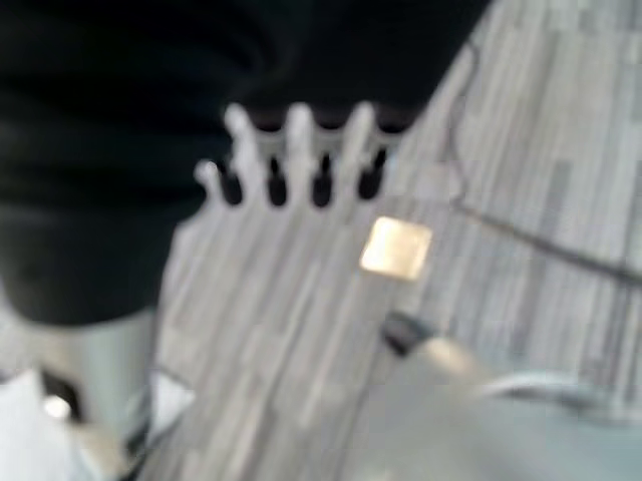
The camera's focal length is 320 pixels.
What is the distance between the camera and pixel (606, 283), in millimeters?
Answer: 451 mm.
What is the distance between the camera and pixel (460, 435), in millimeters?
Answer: 132 mm.
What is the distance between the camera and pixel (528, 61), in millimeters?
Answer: 579 mm.
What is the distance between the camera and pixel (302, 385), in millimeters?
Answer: 555 mm.
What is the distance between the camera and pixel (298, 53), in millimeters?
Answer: 97 mm.
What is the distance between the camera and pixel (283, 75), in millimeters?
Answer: 106 mm.
